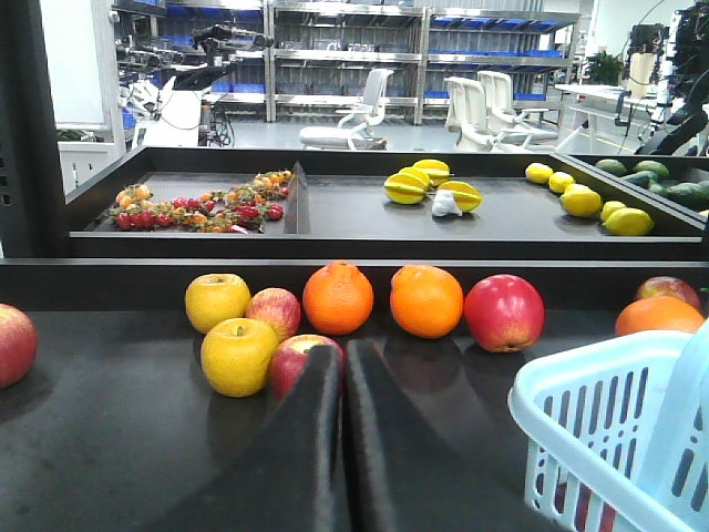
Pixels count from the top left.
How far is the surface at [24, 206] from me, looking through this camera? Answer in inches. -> 28.6 inches
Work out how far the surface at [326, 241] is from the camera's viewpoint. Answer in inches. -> 33.6 inches
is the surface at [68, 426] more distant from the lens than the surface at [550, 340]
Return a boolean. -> False
